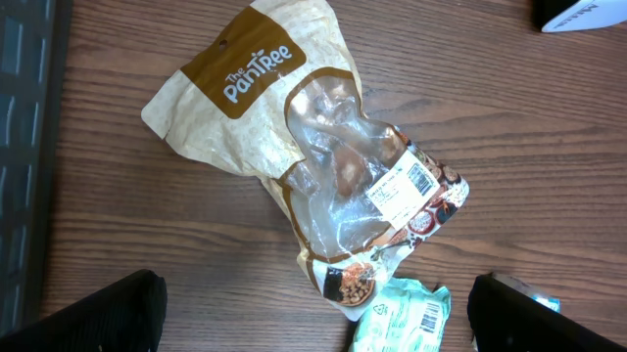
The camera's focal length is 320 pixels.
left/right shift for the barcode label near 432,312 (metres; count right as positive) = 0.099
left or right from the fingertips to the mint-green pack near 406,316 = right
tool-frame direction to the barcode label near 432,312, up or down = down
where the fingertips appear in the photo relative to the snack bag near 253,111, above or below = below
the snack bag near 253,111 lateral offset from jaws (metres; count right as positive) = -0.038
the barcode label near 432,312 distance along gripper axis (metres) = 0.117
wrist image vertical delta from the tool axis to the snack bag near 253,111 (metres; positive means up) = 0.021
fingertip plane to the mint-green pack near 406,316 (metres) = 0.112
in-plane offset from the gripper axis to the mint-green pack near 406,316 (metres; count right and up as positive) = (0.075, -0.145)
